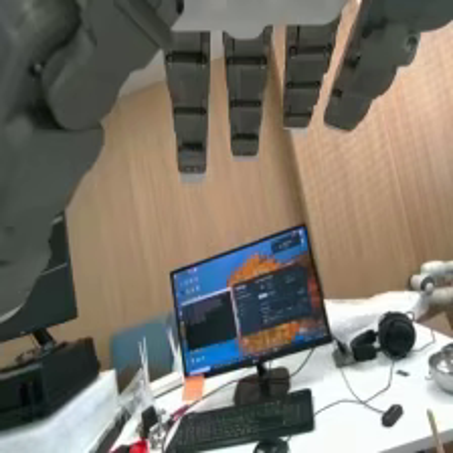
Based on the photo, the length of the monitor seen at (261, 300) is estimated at 54 centimetres.
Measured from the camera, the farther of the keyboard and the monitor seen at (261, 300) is the monitor.
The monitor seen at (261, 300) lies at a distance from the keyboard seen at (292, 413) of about 31 centimetres.
